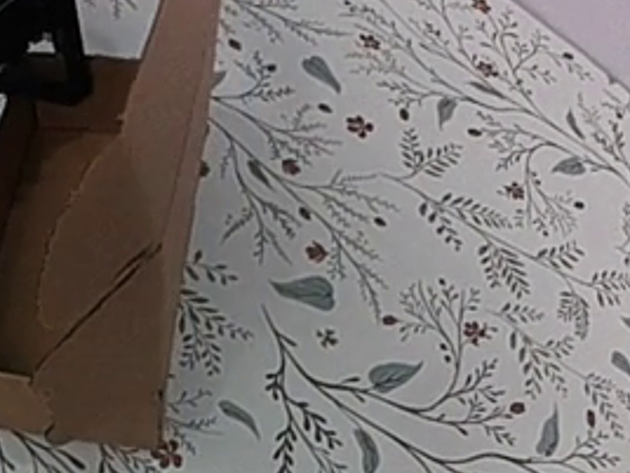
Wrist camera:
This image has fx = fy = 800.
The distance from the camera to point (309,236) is 43.0 centimeters.
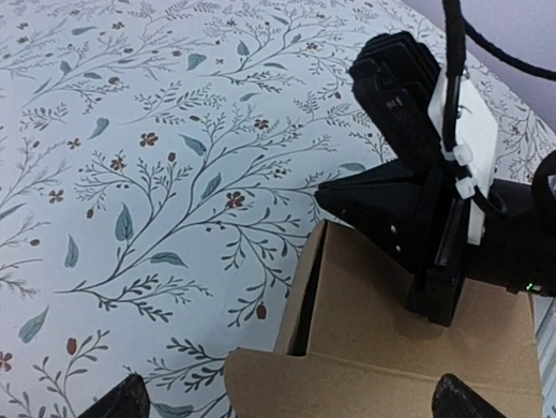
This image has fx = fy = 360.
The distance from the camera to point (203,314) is 23.6 centimeters.
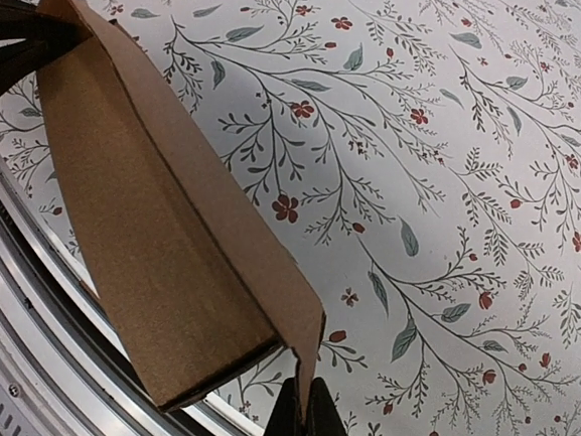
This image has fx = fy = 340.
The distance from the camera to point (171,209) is 11.5 centimeters.
